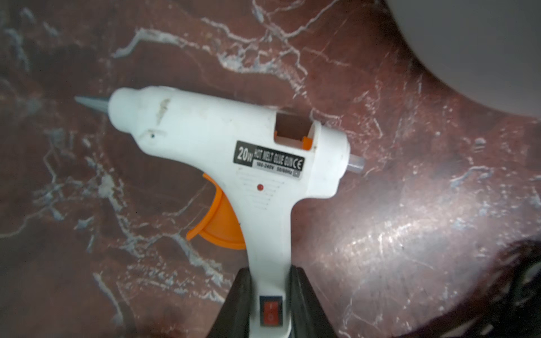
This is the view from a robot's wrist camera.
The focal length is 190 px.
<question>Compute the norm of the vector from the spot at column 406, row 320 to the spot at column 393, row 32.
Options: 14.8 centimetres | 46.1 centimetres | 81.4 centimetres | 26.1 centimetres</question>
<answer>14.8 centimetres</answer>
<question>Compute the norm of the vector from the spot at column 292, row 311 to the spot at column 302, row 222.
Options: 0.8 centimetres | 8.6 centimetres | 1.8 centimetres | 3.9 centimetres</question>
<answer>3.9 centimetres</answer>
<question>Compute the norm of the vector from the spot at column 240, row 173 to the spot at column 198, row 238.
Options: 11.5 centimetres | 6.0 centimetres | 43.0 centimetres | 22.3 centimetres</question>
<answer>6.0 centimetres</answer>
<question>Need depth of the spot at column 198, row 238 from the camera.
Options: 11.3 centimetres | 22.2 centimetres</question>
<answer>11.3 centimetres</answer>
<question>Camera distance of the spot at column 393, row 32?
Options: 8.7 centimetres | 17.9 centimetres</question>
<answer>8.7 centimetres</answer>
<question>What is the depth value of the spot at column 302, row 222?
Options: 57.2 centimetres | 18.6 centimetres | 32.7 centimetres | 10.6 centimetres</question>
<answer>10.6 centimetres</answer>
